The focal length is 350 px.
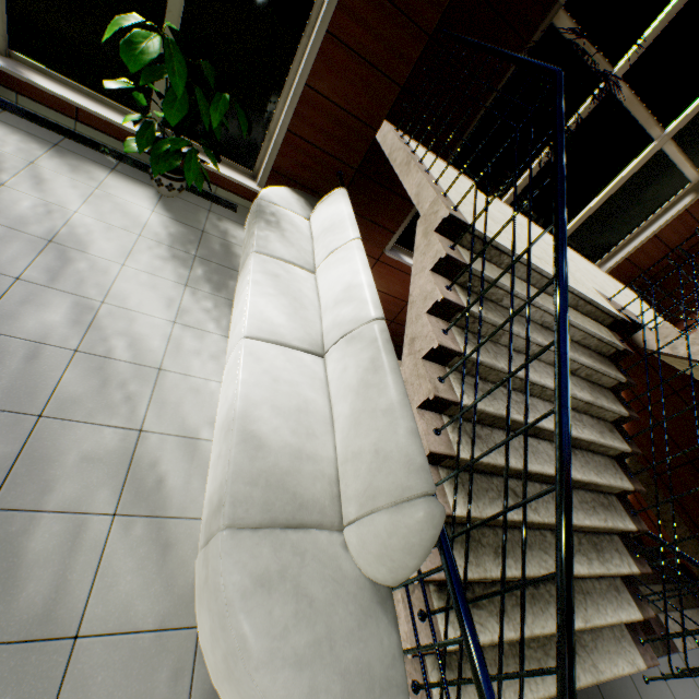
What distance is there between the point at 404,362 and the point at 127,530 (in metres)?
1.91

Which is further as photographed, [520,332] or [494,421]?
[520,332]

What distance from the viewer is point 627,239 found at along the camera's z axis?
6.14 meters

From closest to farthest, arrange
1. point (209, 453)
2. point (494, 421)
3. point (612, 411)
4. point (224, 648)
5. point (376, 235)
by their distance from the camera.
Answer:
1. point (224, 648)
2. point (209, 453)
3. point (494, 421)
4. point (612, 411)
5. point (376, 235)

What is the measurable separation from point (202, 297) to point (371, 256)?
306cm

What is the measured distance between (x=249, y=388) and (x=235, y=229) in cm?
286

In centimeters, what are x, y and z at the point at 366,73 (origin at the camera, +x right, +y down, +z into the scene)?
(19, -303, 384)

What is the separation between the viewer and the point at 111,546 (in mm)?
1745

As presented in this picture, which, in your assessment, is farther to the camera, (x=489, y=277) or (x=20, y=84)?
(x=20, y=84)

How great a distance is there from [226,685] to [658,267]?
8.54 m

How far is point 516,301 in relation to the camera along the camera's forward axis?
2.93 m

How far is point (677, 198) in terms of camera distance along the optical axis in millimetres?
5660

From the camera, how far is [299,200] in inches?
163

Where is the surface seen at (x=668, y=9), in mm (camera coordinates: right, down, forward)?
(3544, -3774, 3877)

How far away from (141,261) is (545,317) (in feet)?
11.9

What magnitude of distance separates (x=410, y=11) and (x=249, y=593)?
4.97 metres

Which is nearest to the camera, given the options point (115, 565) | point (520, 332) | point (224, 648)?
point (224, 648)

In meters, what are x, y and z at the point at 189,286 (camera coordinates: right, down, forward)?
(-1.47, -0.58, 3.20)

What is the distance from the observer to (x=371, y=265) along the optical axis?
5.66 m

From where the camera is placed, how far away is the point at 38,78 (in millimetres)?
3547

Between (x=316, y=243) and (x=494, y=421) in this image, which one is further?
(x=316, y=243)

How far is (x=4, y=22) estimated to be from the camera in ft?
10.9

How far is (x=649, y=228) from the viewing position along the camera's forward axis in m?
5.91
